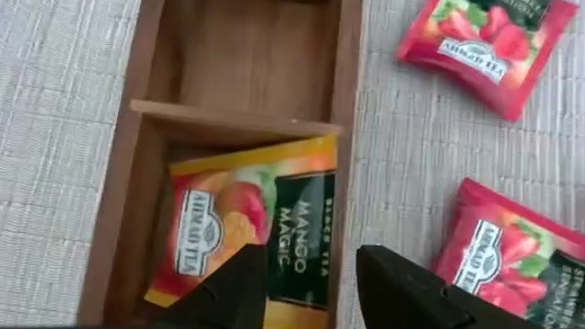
### on the wrist cam picture how far up or down is the red strawberry sachet at x=518, y=260 from where the fingers aim
[A] up 2.7 centimetres [B] down 2.7 centimetres
[B] down 2.7 centimetres

### Is the wooden tray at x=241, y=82 located at the right of the gripper, in this picture?
[A] No [B] Yes
[A] No

### How far away along the pointing direction is the red strawberry sachet at x=518, y=260 from the gripper fingertips?
[A] 0.4 centimetres [B] 4.0 centimetres [C] 0.9 centimetres [D] 1.8 centimetres
[B] 4.0 centimetres

### Along the gripper frame's vertical axis, how far is the wooden tray from where the gripper points?
[A] down 4.3 centimetres [B] up 4.3 centimetres
[B] up 4.3 centimetres

### how much left or right till im lined up with the red strawberry sachet at x=518, y=260
[A] left 9.3 centimetres [B] right 9.3 centimetres
[B] right 9.3 centimetres

